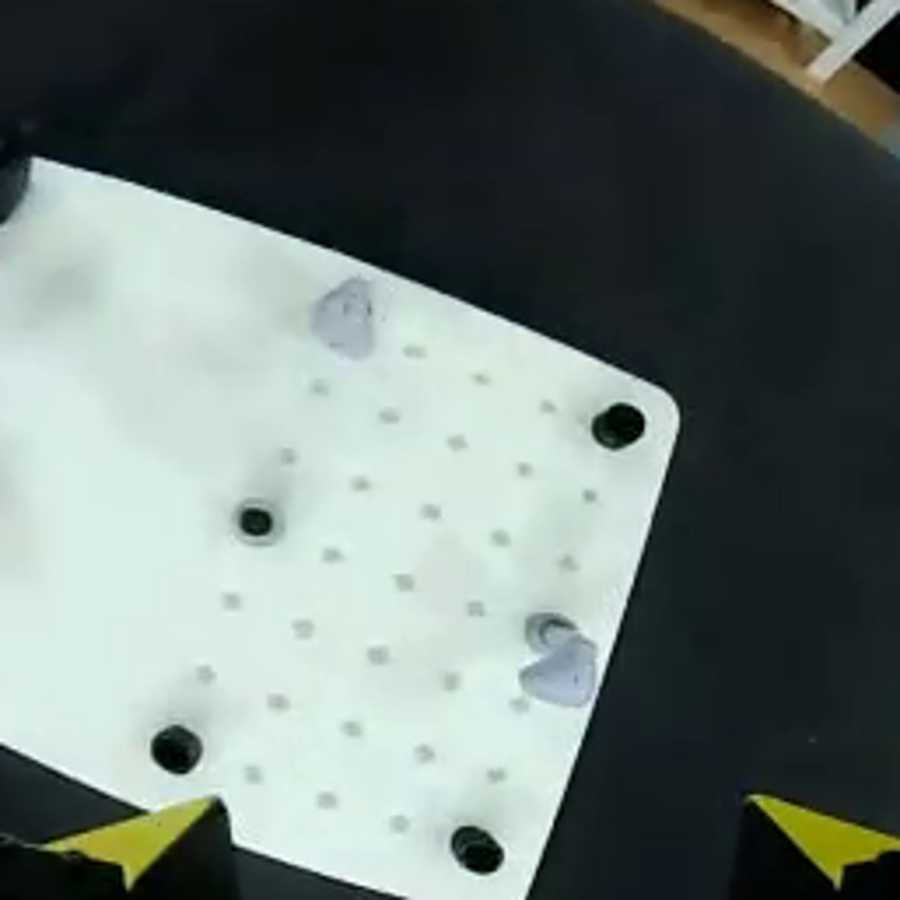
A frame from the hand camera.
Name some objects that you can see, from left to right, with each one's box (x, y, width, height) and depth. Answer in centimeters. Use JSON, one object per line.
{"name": "gray plastic piece", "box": [312, 277, 63, 84], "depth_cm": 16.0}
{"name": "gray plastic piece", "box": [518, 616, 81, 91], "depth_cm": 16.1}

